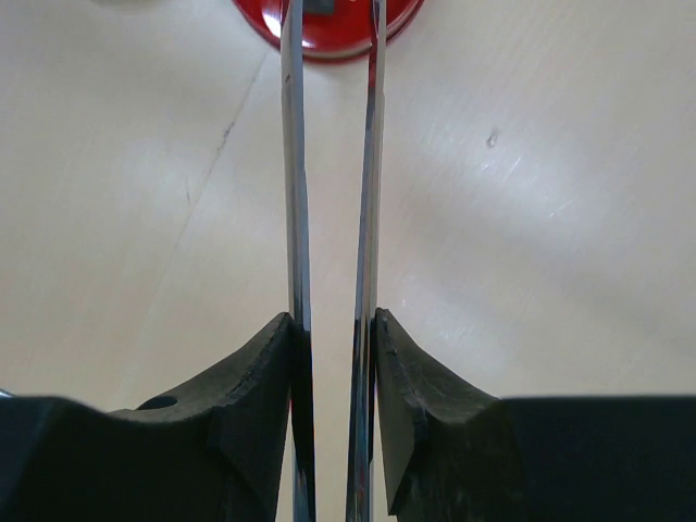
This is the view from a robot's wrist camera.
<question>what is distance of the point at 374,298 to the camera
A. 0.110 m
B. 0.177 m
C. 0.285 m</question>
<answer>C</answer>
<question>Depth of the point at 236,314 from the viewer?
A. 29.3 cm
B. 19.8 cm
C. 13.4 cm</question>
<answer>A</answer>
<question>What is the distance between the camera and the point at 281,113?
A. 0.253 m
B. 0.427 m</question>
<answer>A</answer>
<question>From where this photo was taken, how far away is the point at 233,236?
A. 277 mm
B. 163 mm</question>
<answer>A</answer>
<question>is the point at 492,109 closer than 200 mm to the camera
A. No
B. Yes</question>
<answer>A</answer>
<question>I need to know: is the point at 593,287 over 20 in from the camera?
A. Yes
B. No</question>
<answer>B</answer>
